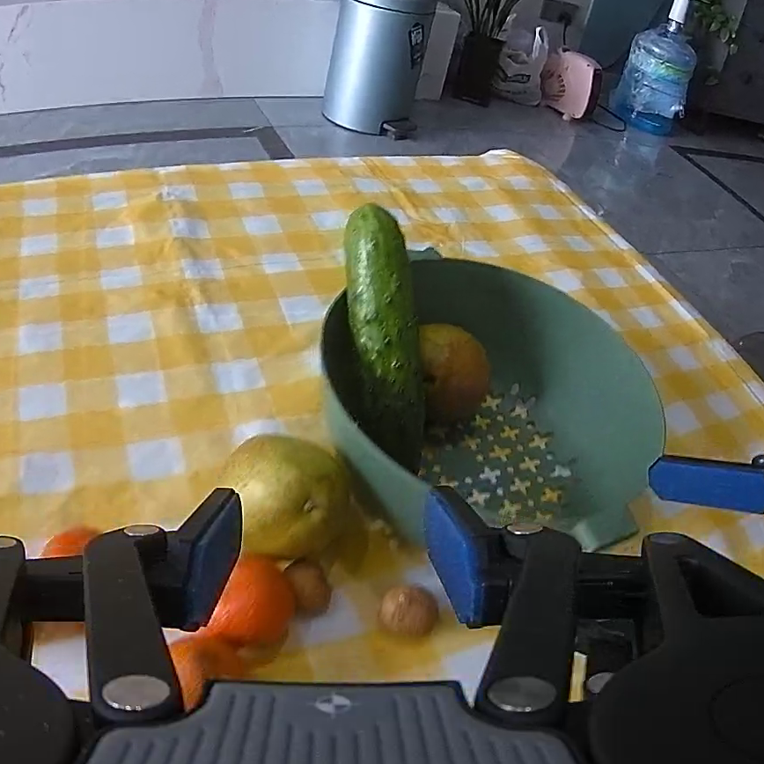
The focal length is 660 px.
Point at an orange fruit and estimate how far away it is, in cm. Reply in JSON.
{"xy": [457, 369], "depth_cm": 36.6}
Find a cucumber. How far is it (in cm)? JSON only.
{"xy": [383, 331], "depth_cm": 33.7}
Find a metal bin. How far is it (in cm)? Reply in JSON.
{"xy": [380, 52], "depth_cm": 154.2}
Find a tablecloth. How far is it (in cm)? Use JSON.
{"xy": [20, 331], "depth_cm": 40.7}
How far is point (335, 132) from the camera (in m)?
1.67
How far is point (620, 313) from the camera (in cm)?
53.9
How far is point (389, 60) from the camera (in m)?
1.56
